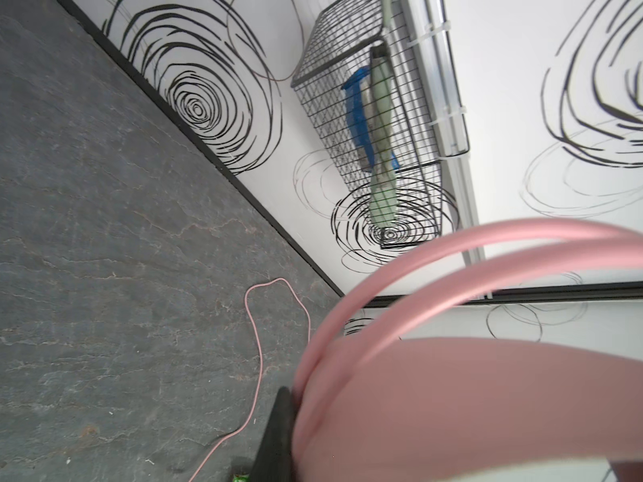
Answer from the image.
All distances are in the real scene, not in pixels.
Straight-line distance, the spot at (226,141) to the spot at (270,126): 0.106m.
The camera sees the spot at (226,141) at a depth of 0.546m.
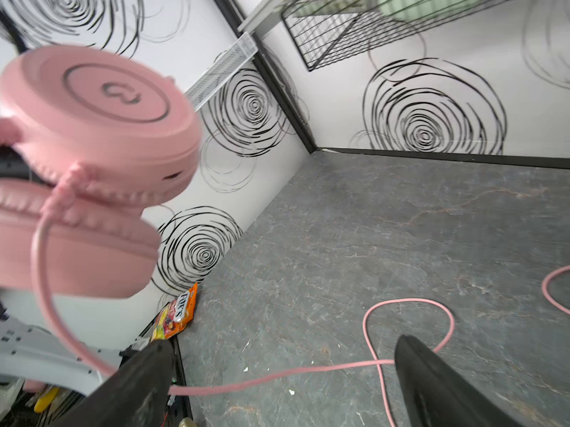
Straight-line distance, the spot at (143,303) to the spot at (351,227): 0.688m.
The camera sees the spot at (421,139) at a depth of 0.576m.
